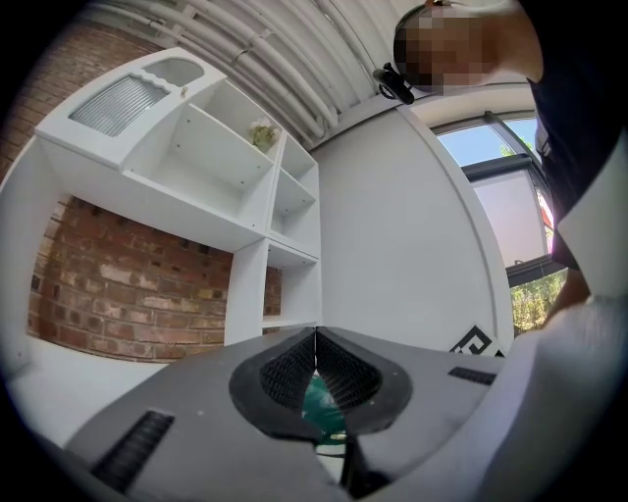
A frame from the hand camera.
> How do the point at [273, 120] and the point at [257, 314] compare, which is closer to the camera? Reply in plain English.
That's the point at [257, 314].
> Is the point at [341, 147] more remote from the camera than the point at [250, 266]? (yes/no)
yes
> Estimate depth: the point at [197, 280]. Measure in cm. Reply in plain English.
Roughly 50.1 centimeters from the viewpoint.
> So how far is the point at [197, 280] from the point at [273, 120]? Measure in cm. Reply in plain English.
It comes to 86.3 centimeters.
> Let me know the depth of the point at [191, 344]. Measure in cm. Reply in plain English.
Close to 41.1 centimeters.
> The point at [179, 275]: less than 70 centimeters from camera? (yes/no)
yes
